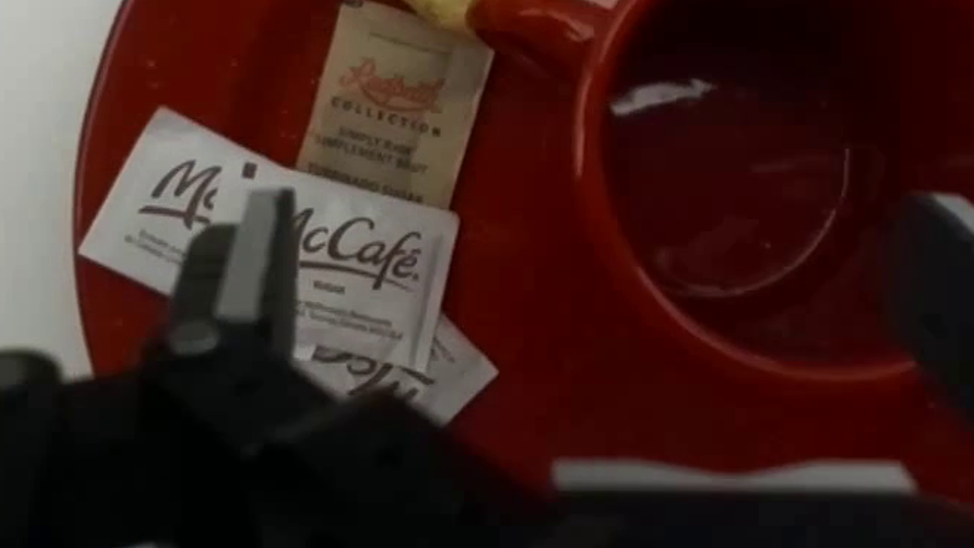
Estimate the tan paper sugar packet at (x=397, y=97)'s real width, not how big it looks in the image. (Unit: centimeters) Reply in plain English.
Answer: That'd be about 4.2 cm.
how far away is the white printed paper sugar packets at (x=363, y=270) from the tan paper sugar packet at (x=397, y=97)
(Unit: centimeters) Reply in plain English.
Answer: My estimate is 4.5 cm.
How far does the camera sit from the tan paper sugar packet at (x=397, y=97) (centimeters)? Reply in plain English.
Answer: 28.0 cm or so.
